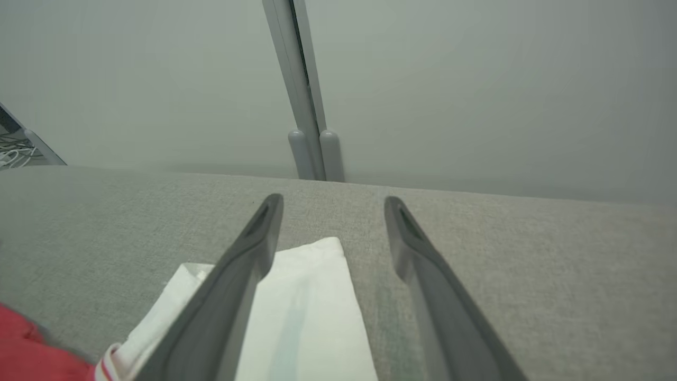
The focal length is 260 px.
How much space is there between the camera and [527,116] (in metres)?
0.41

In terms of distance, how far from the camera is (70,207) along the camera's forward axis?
0.858 ft

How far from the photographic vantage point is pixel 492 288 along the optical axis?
0.542 ft

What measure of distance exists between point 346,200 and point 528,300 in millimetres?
151

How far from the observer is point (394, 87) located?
43.0cm

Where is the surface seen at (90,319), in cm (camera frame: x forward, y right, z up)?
(16.6, -16.5, -8.9)

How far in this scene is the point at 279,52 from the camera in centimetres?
44.1

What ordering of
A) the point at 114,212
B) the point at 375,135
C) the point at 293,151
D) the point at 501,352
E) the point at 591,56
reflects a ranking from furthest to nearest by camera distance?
1. the point at 293,151
2. the point at 375,135
3. the point at 591,56
4. the point at 114,212
5. the point at 501,352

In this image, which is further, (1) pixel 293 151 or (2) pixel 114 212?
(1) pixel 293 151

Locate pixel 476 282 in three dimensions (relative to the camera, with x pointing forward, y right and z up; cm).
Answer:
(16.9, 9.2, -6.3)

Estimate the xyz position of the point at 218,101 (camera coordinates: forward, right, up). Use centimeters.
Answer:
(54.3, -24.8, 18.1)

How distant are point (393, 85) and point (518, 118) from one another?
20.8cm

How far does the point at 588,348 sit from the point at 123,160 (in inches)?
42.07

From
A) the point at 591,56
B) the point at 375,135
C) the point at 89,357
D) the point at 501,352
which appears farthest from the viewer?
the point at 375,135

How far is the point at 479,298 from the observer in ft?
0.53

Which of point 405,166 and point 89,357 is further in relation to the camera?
point 405,166

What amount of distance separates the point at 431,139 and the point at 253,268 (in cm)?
46.9

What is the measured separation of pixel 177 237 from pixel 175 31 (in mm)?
429

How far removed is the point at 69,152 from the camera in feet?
2.83

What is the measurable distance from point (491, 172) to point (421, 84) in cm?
22.8

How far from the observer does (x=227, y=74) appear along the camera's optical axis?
1.613 feet

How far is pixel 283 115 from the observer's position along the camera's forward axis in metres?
0.53

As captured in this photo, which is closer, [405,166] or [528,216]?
[528,216]
